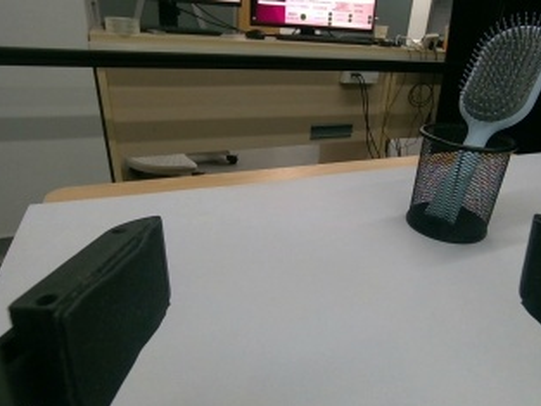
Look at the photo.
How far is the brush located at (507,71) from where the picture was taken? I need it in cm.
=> 35.9
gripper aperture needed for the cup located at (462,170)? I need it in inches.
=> 3.0
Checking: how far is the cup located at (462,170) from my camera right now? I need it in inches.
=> 13.2
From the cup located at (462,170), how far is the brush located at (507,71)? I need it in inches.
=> 4.5
